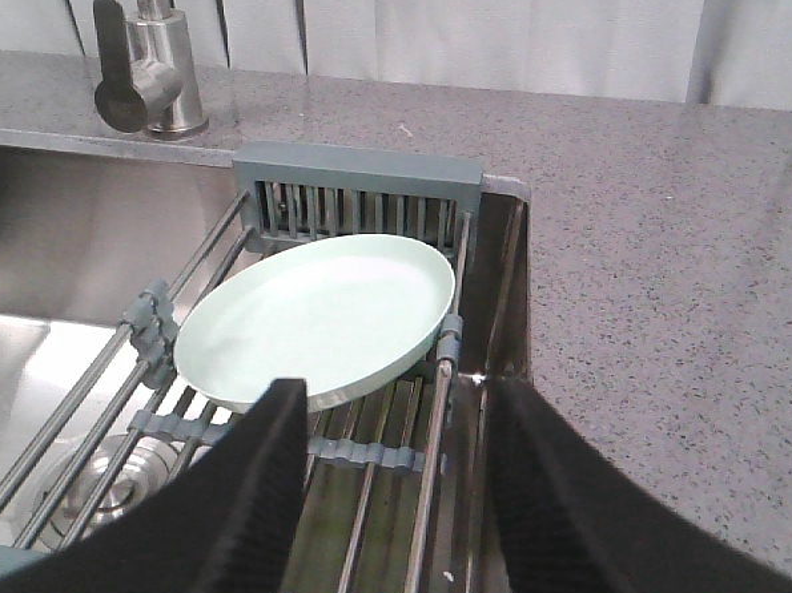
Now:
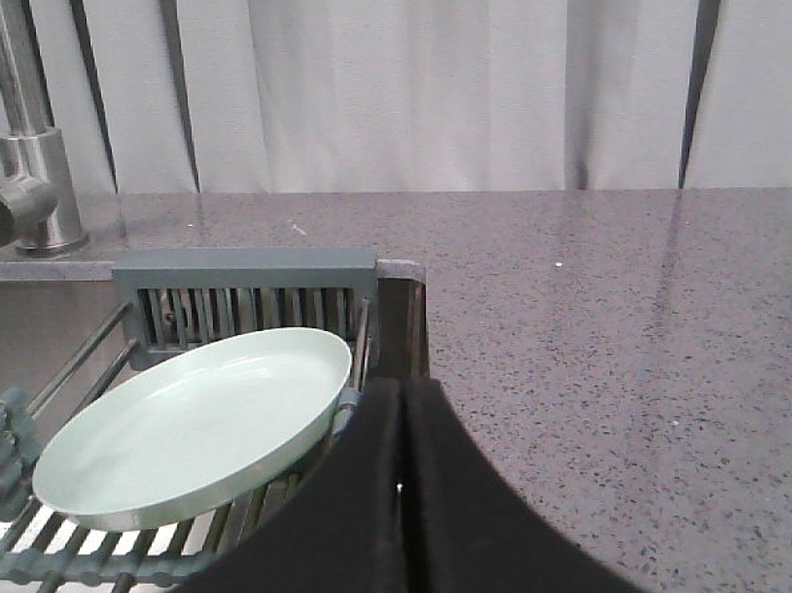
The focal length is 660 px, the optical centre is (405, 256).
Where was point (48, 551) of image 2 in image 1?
[186, 417]
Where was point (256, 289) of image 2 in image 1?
[362, 191]
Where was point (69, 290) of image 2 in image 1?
[192, 173]
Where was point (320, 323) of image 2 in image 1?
[420, 227]
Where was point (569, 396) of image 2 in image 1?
[665, 352]
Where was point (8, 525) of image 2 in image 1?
[153, 391]
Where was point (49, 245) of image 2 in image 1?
[174, 128]
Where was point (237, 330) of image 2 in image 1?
[342, 225]
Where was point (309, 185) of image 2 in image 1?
[416, 75]
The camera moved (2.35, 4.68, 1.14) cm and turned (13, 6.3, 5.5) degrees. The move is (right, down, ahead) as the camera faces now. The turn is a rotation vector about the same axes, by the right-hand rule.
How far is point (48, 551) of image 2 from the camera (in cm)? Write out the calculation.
Same point in image 1: (186, 417)
Lens distortion: small
Corrected for the turn = (186, 417) rotated by (-13, -6.3, -5.5) degrees = (103, 628)
Shift in y = 628 - 551 = 77 px
Pixels from centre = 628 - 256 = 372 px
Depth = (focal length * move down - pixels from centre * move ahead) / shift = (660 * 4.68 - 372 * 1.14) / 77 = (3088.8 - 424.08) / 77 = 2664.72 / 77 = 34.6 cm
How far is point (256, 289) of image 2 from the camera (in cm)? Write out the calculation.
Same point in image 1: (362, 191)
Lens distortion: small
Corrected for the turn = (362, 191) rotated by (-13, -6.3, -5.5) degrees = (289, 350)
Shift in y = 350 - 289 = 61 px
Pixels from centre = 350 - 256 = 94 px
Depth = (focal length * move down - pixels from centre * move ahead) / shift = (660 * 4.68 - 94 * 1.14) / 61 = (3088.8 - 107.16) / 61 = 2981.64 / 61 = 48.9 cm
